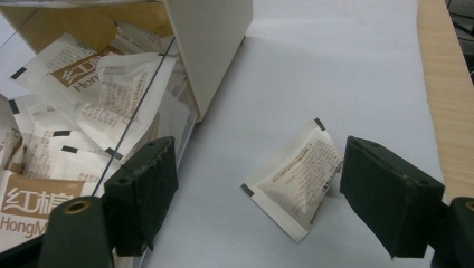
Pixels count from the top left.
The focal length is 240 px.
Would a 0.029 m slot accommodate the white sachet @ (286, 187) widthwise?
No.
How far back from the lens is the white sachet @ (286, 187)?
0.148 m.
